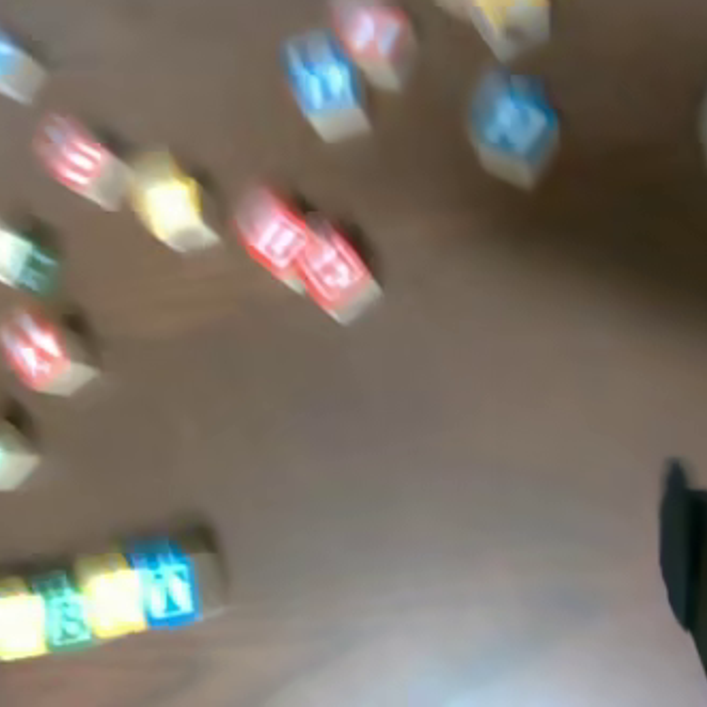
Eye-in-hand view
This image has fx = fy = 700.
If the end effector travels 0.5 m straight along where it's pointed, does it stop short of the cube at (321,75)? no
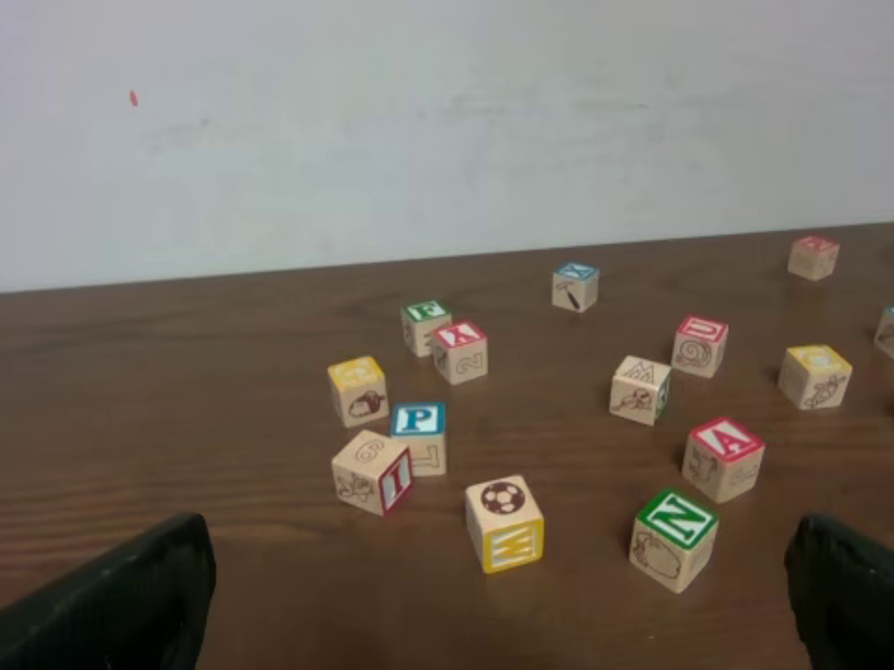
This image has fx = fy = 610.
If the end effector travels 0.11 m straight along where it's pointed, does it stop short of the pale block at (371,464)? yes
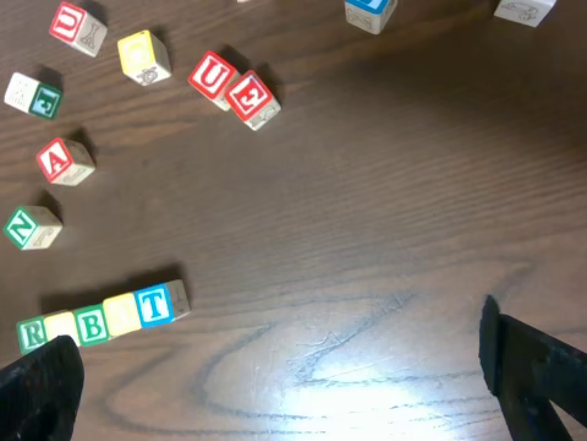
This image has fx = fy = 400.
If the end effector travels 0.38 m straight along where it's pointed, does it stop short of the pale yellow cube at (122,319)? no
